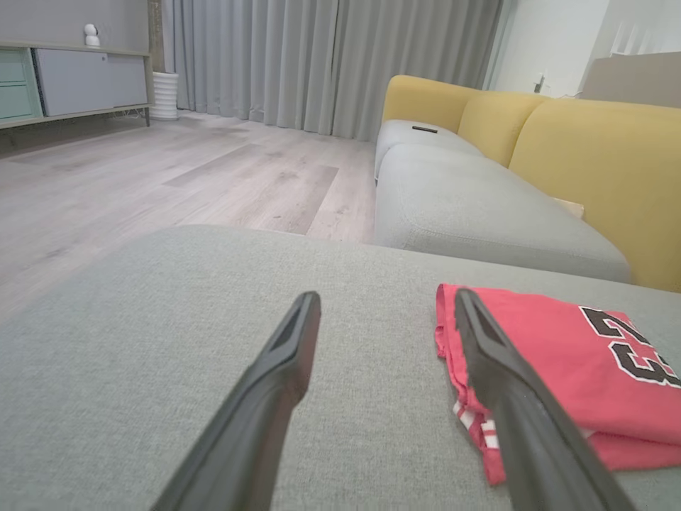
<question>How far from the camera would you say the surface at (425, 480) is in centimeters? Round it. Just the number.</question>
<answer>20</answer>
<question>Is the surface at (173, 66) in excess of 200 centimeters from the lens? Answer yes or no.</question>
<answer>yes</answer>
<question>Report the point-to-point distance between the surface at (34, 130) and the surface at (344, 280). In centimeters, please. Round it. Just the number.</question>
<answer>272</answer>
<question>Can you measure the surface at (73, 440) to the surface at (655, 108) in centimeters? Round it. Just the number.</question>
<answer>130</answer>
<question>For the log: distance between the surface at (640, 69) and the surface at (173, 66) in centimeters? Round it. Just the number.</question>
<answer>381</answer>
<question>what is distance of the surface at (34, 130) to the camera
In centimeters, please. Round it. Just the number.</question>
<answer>225</answer>
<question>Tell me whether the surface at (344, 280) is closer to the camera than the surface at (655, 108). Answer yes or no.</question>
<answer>yes</answer>
